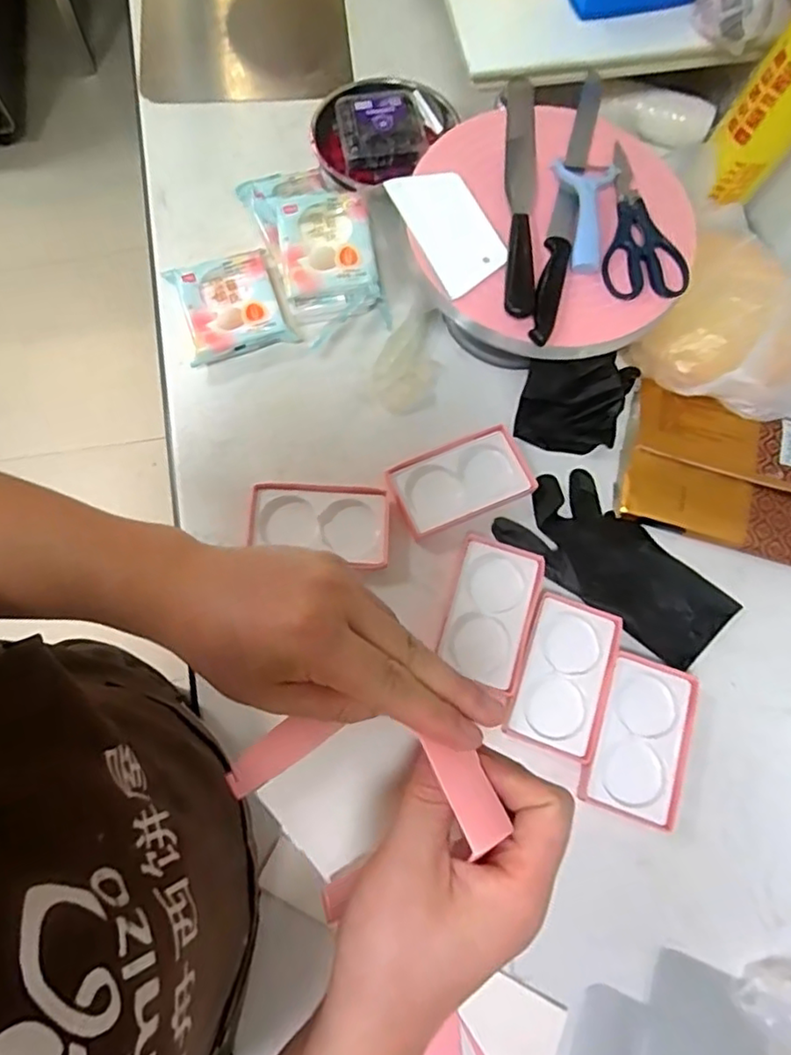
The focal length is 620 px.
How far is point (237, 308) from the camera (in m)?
0.709
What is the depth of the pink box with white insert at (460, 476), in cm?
67.6
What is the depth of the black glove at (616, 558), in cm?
66.0
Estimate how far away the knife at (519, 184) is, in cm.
63.0
